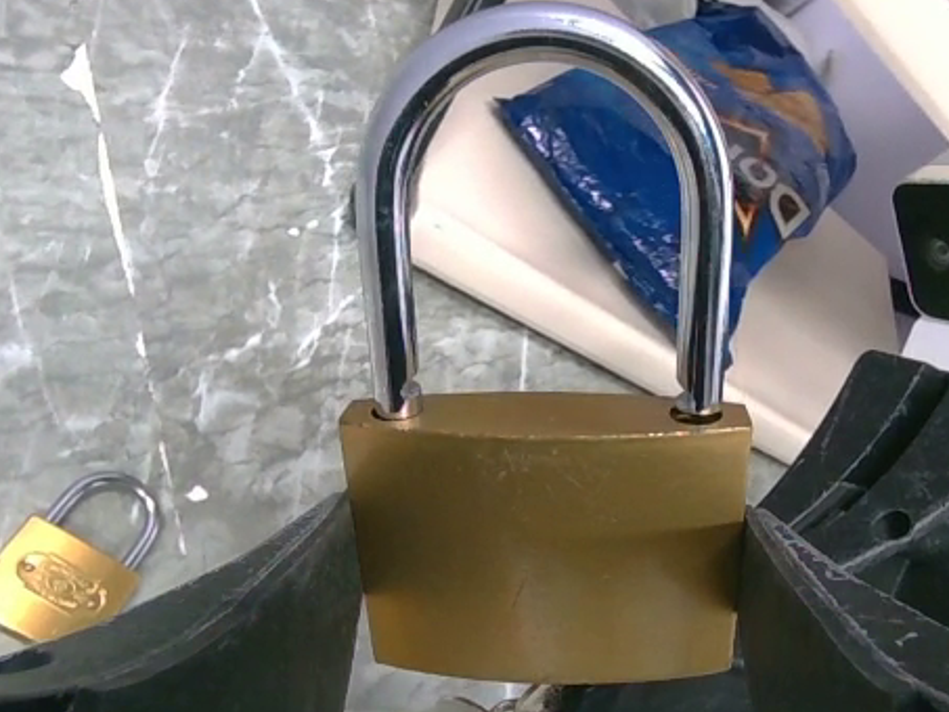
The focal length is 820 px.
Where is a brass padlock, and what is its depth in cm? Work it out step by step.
Pixel: (549, 535)
Endpoints: (528, 682), (575, 7)
Apparent size = sqrt((575 - 528)^2 + (682 - 7)^2) = 677 px
Actual size: about 10.4 cm
Depth = focal length * actual size / apparent size = 820 * 10.4 / 677 = 12.6 cm
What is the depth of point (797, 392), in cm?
54.2
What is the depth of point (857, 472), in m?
0.191
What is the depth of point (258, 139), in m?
0.346
